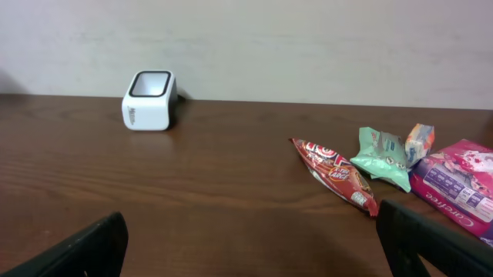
(1) Is the packet at (333, 170) less than 12cm from where the fingers end?
a: Yes
b: No
Solution: b
